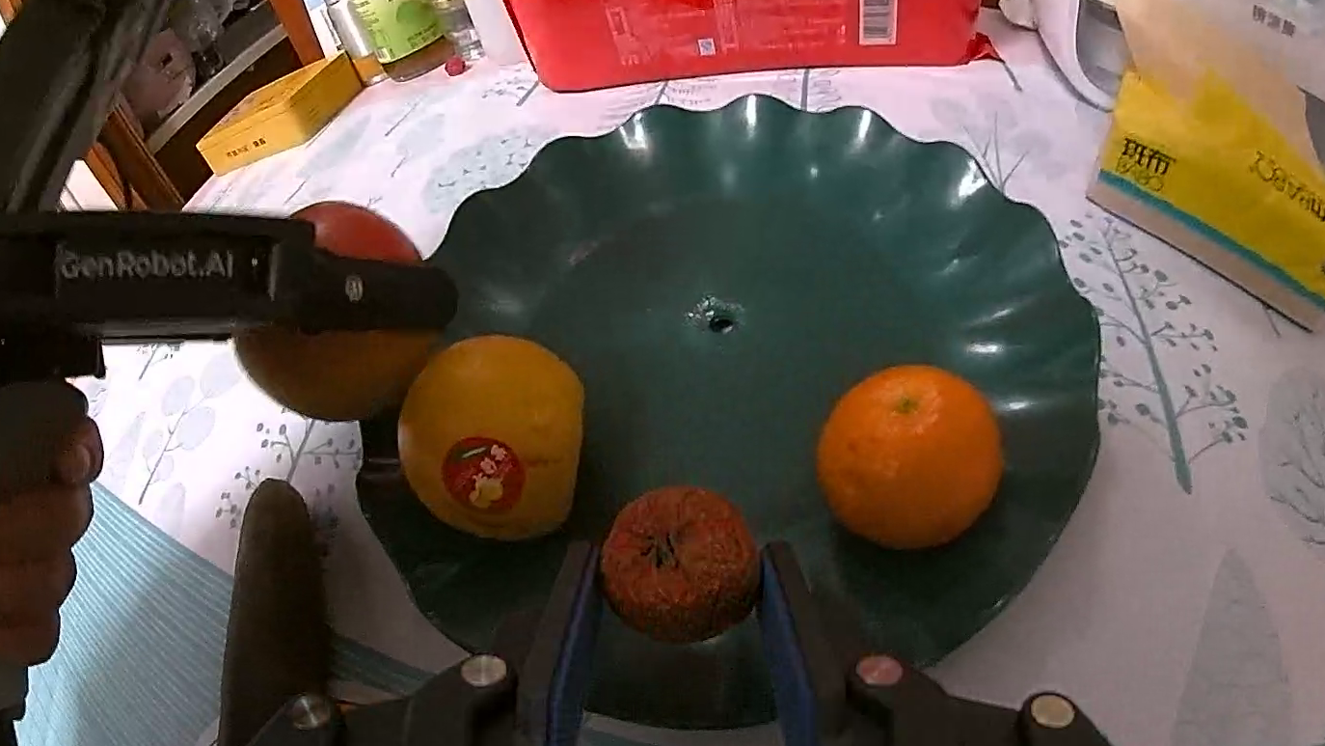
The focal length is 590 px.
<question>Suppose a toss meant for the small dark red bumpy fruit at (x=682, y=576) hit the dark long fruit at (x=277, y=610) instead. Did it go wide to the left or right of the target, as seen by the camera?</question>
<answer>left</answer>
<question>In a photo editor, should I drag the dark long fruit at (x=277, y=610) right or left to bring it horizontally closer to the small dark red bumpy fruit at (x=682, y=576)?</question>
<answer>right</answer>
